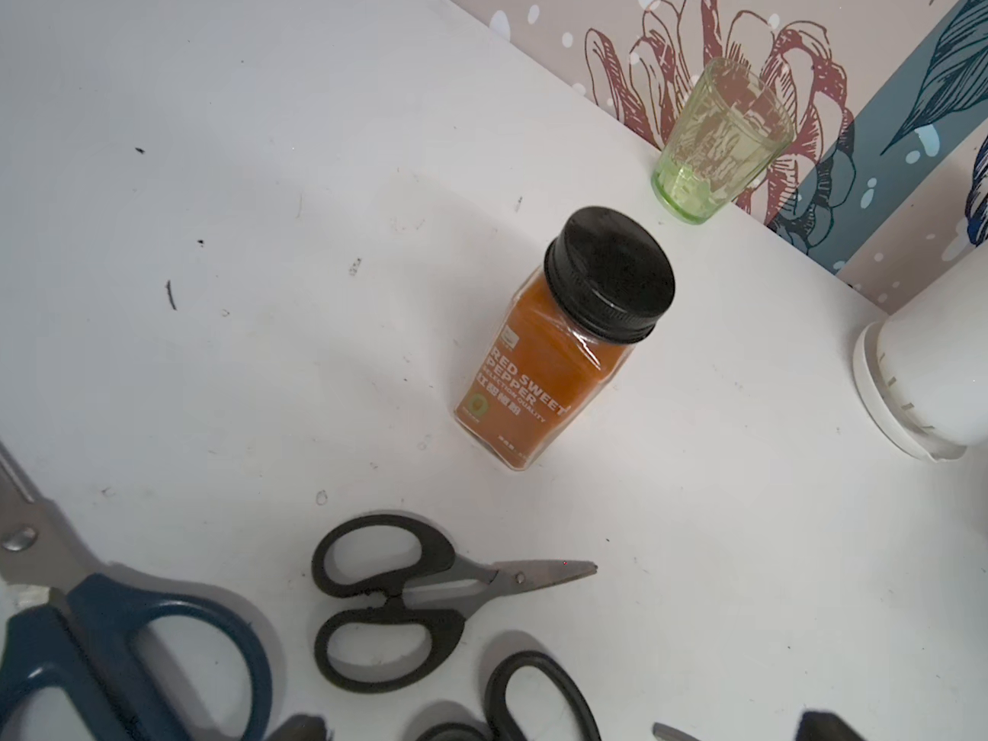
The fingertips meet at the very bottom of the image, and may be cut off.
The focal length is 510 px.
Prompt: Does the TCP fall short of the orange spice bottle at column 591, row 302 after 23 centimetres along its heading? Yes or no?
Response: no

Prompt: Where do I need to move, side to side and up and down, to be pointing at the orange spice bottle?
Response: right by 0.8 centimetres, then up by 5.3 centimetres

